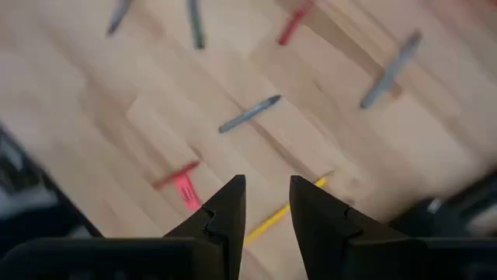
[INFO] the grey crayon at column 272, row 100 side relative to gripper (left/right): Right
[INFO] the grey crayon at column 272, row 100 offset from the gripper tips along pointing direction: 20.1 cm
